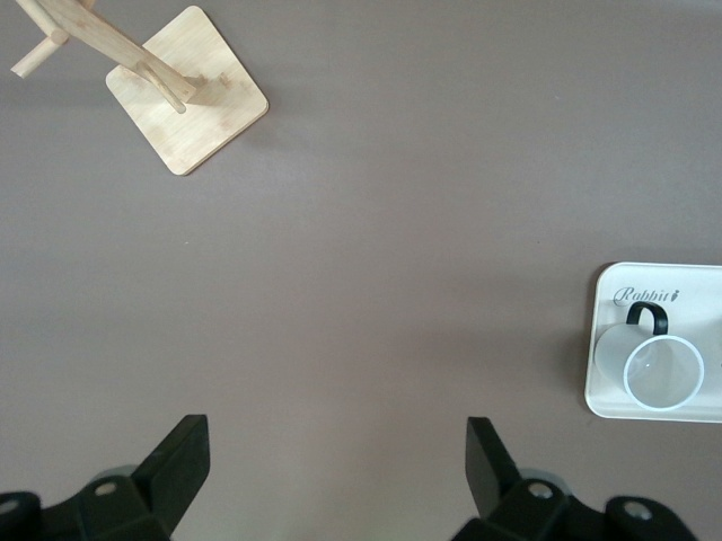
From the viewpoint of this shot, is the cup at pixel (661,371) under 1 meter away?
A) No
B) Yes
B
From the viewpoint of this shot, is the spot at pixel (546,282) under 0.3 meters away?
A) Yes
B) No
B
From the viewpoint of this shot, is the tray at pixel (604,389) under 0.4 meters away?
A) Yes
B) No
B
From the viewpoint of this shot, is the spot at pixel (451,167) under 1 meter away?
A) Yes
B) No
A
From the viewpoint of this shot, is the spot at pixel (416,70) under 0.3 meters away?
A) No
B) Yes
A
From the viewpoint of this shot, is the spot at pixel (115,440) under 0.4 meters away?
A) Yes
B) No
B
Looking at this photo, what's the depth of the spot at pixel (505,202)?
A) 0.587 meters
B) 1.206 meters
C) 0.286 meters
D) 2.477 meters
A
